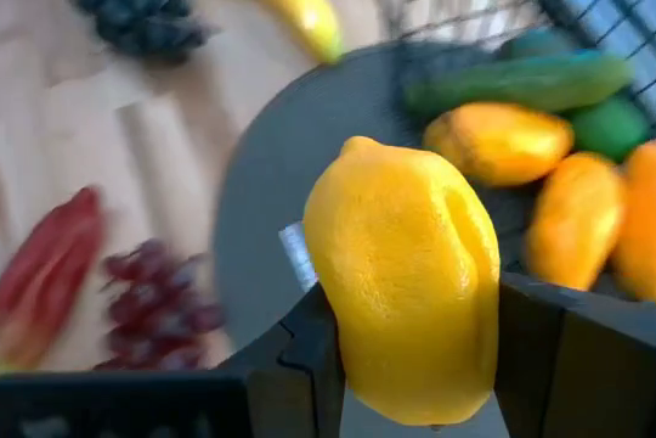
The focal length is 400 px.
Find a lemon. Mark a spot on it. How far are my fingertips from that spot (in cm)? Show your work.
Where the fingertips would meet: at (408, 287), depth ≈ 10.9 cm
Lemon: at (402, 286), depth ≈ 8.2 cm
Forward = object depth − fingertip depth = 8.2 − 10.9 = -2.7 cm
Right of the fingertips ≈ -0.4 cm
Down from the fingertips ≈ -0.5 cm
Straight-line distance = √(forward² + right² + down²) = √((-2.7)² + (-0.4)² + (-0.5)²) = 2.8 cm
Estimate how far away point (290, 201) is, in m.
0.306
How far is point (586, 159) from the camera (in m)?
0.294
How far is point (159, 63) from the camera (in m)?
0.338
